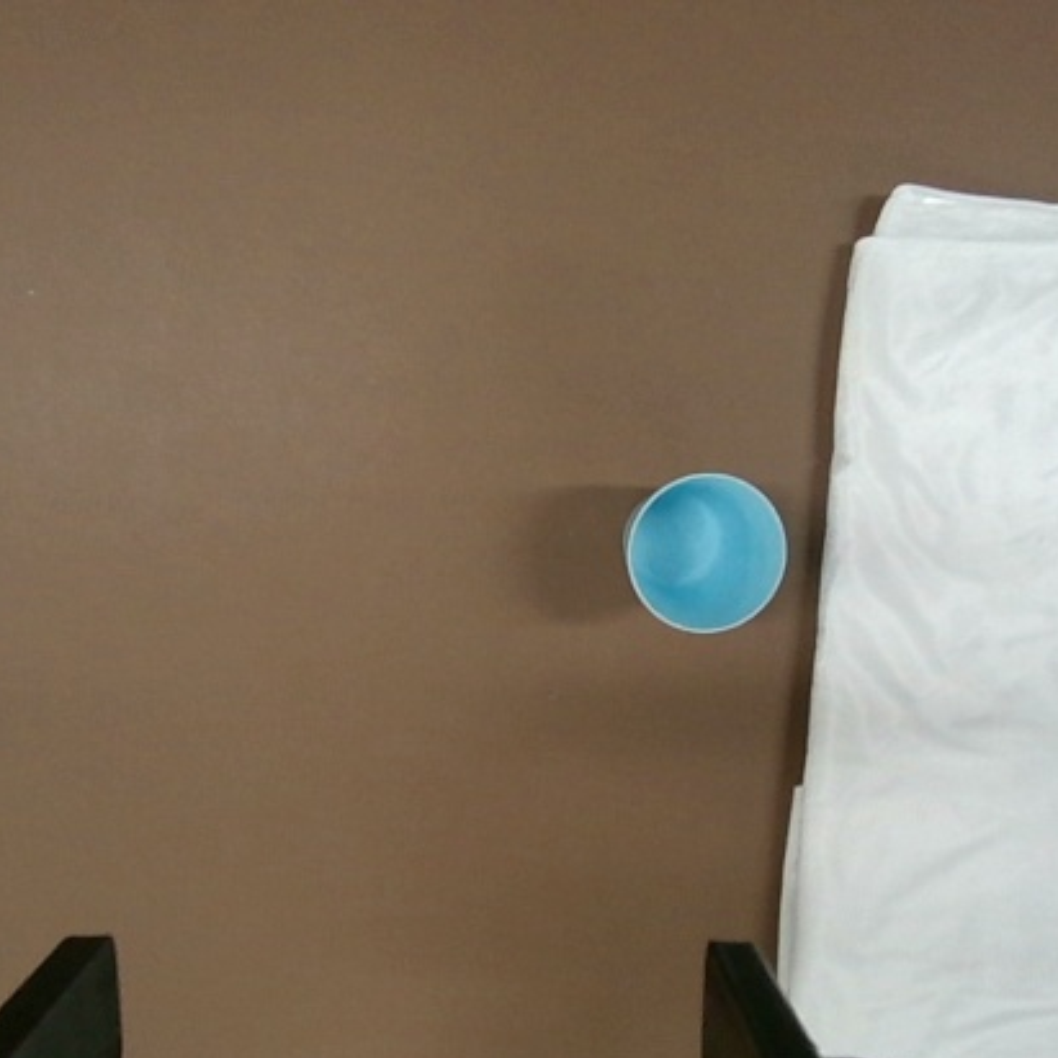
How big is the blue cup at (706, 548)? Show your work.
Actual size ≈ 8.3 cm
Edge pixels: (706, 474), (706, 631)
Apparent size = 631 - 474 = 157 px
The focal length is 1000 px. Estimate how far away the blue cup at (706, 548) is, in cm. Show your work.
Distance from the camera = focal length × actual size / apparent size = 1000 × 8.3 / 157 = 52.9 cm
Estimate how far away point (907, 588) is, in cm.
55.6
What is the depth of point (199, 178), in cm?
52.7
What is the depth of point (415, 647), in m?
0.57
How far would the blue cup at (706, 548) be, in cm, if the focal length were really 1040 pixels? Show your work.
Distance from the camera = focal length × actual size / apparent size = 1040 × 8.3 / 157 = 55.0 cm
